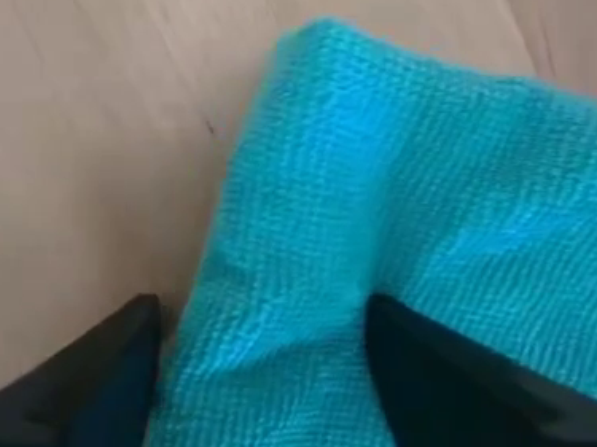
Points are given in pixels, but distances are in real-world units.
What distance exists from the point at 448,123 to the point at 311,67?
0.099ft

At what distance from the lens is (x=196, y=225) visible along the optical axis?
0.106 metres

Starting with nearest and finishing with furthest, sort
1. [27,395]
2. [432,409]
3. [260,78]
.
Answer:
[27,395] < [432,409] < [260,78]

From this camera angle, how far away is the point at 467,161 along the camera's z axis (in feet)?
0.361

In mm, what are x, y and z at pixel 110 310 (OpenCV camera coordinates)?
(-39, 18, 102)

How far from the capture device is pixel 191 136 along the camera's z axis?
10.4 centimetres

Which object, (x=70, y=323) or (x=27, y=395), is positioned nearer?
(x=27, y=395)

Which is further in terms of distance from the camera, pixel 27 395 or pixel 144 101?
pixel 144 101

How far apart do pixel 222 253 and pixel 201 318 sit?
1.2cm

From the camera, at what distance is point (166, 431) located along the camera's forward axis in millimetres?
91

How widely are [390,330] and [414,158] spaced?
3.5 cm

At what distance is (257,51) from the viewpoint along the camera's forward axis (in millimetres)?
106

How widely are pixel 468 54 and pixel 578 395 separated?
7.3cm

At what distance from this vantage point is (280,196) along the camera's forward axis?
9.7 centimetres

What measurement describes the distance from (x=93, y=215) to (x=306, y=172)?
0.043m

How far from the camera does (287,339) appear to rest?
97mm

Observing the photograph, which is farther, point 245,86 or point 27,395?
point 245,86

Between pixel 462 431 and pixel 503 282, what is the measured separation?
0.042 meters

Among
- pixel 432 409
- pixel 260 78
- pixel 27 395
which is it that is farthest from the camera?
pixel 260 78

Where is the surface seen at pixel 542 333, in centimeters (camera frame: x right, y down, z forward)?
(4.8, 2.2, 11.1)

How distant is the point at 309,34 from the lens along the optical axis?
0.328ft

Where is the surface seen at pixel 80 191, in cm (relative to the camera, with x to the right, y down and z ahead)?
(-4.4, -0.6, 9.9)

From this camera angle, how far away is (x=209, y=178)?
0.106 meters
